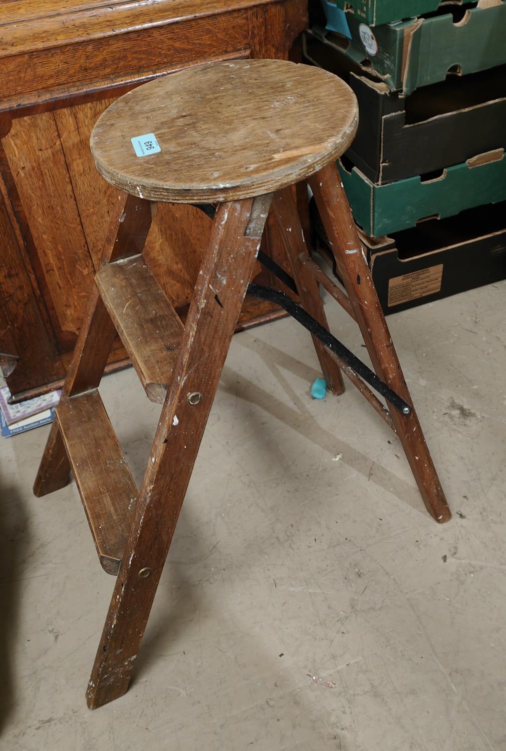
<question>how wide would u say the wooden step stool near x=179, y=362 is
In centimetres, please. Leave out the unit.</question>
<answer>36.1</answer>
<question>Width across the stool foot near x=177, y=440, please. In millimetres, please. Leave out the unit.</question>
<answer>48</answer>
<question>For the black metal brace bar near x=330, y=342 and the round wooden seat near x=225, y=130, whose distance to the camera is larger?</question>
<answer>black metal brace bar</answer>
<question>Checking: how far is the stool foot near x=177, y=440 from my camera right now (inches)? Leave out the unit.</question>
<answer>44.0</answer>
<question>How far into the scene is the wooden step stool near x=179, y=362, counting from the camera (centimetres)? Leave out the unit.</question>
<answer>109.2</answer>
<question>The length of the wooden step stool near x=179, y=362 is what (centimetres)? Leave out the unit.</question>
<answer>77.9</answer>
